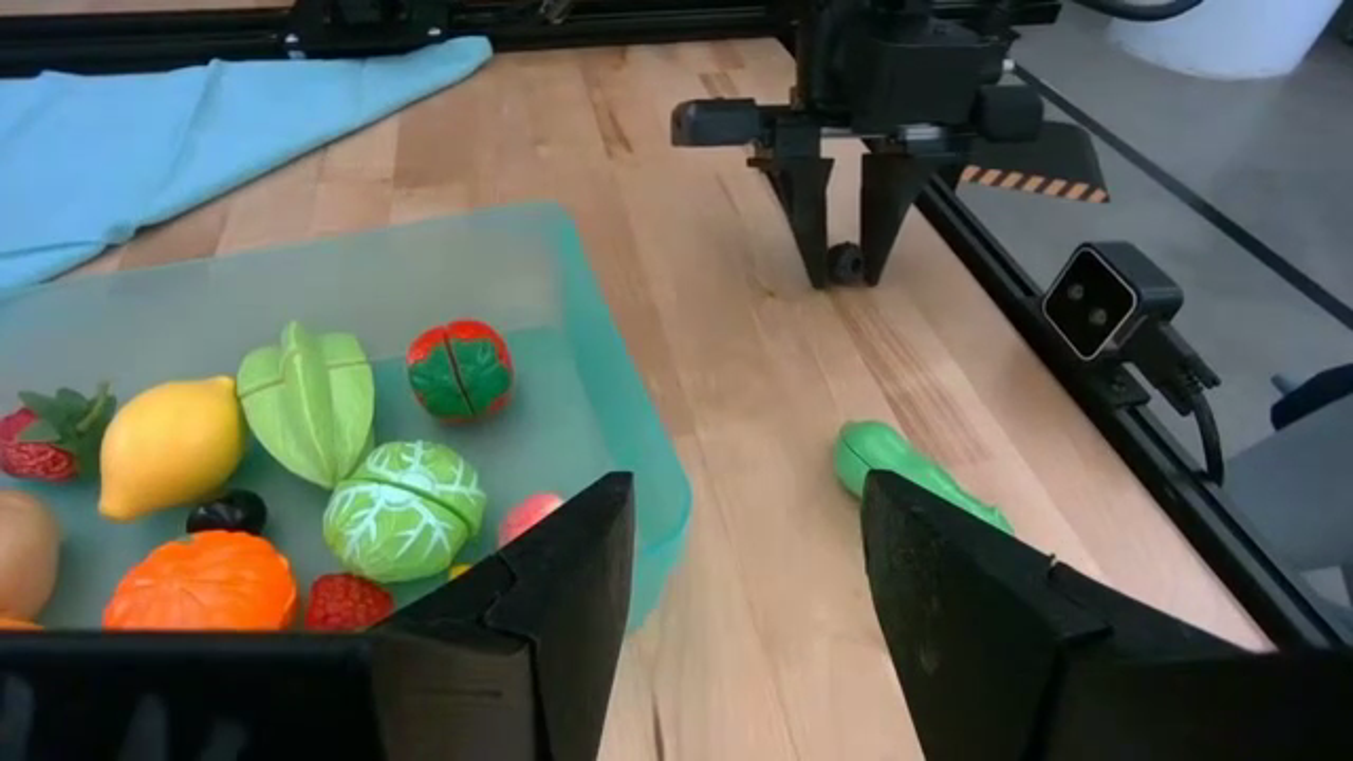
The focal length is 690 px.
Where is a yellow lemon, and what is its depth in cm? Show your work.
Position in the image: (170, 444)
Edge pixels: (162, 386), (175, 506)
Span in the image = sqrt((175 - 162)^2 + (506 - 386)^2) = 121 px
True span ≈ 4.6 cm
Depth = focal length * true span / span in the image = 690 * 4.6 / 121 = 26.2 cm
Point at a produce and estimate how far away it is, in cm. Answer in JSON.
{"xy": [404, 508], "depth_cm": 22.7}
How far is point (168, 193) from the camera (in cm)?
40.9
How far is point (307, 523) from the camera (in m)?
0.266
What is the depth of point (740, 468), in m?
0.294
